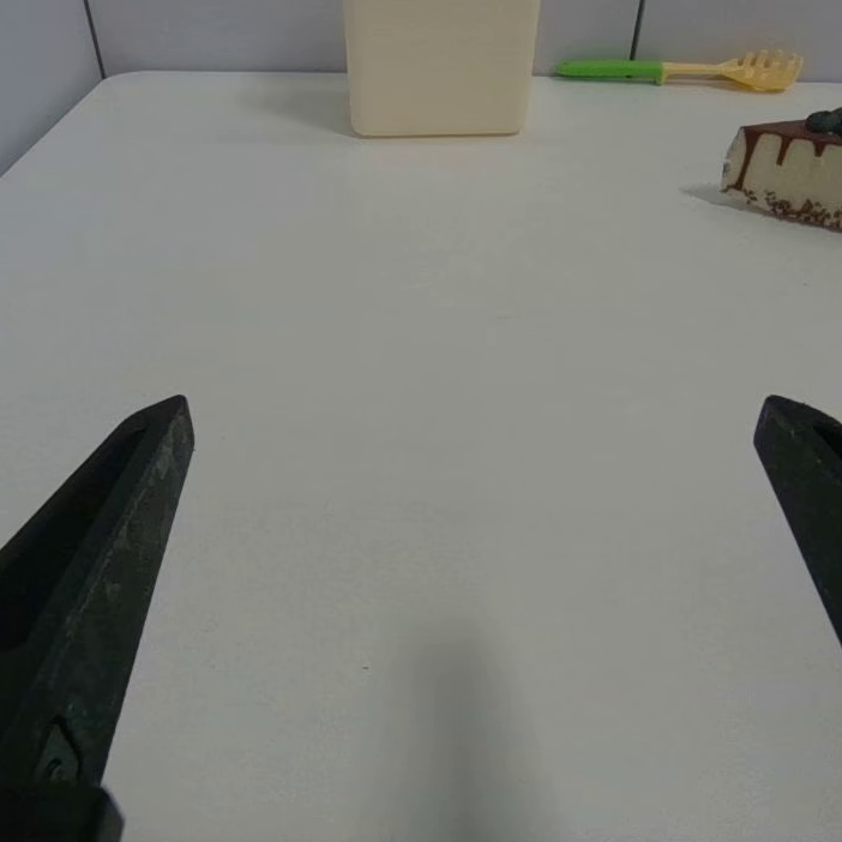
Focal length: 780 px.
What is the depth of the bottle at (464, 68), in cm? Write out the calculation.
Physical size ≈ 10.8 cm
Opposite edges: (348, 68), (531, 68)
Size in pixels = 531 − 348 = 183 px
Distance from the camera = focal length × physical size ÷ size in pixels = 780 × 10.8 ÷ 183 = 46.0 cm
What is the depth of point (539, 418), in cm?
27.5
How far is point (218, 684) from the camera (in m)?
0.196
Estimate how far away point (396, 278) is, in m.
0.347
